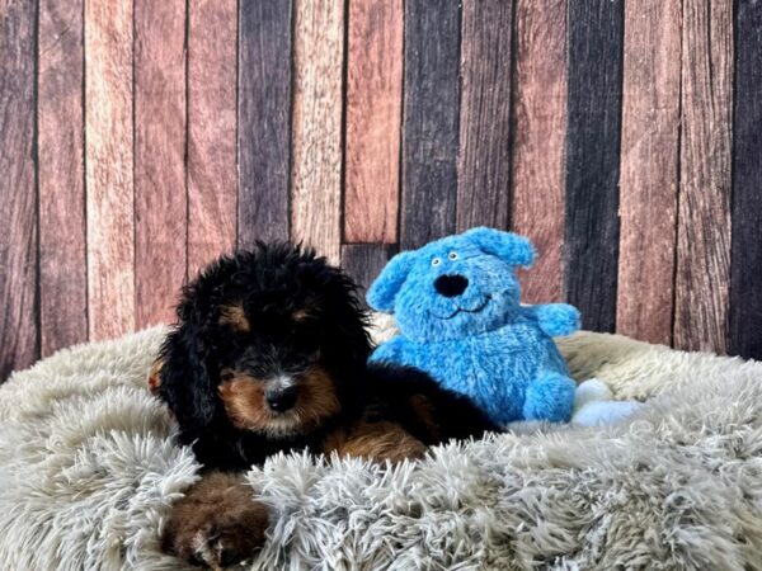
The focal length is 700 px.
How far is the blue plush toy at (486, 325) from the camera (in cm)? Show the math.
Opposite edges: (373, 309), (577, 309)
Actual span ≈ 21.3 cm
Span in pixels = 577 - 373 = 204 px
Depth = focal length · actual span / span in pixels = 700 · 21.3 / 204 = 73.1 cm
